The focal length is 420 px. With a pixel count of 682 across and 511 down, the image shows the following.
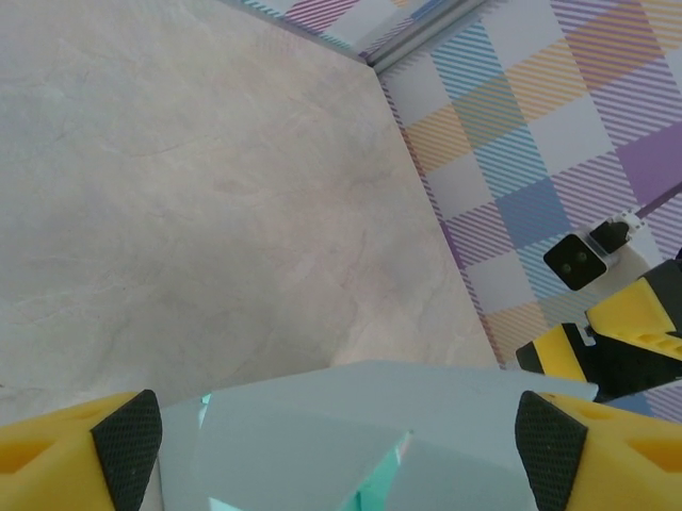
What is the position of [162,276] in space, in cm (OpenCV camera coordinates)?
(-9.9, 1.1, 24.0)

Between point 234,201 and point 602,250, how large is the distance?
0.949 feet

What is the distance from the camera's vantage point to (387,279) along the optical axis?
0.454m

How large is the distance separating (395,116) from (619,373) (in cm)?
54.1

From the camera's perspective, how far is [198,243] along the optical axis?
0.883 ft

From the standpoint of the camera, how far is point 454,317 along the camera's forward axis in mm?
571

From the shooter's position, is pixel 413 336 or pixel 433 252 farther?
pixel 433 252

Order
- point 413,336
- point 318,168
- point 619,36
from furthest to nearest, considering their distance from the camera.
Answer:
1. point 619,36
2. point 413,336
3. point 318,168

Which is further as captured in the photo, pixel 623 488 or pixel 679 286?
pixel 679 286

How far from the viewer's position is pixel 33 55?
0.224m

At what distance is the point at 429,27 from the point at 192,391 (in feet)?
2.118

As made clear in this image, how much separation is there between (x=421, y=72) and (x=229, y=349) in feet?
2.009

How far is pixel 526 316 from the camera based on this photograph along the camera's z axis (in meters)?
0.686

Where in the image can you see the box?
(373, 427)

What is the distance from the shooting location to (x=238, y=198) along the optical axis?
12.30 inches

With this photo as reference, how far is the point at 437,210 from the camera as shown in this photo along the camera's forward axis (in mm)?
730

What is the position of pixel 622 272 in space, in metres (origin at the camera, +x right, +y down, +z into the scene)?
(0.226, 0.012, 0.326)

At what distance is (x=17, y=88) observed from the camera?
0.692 ft
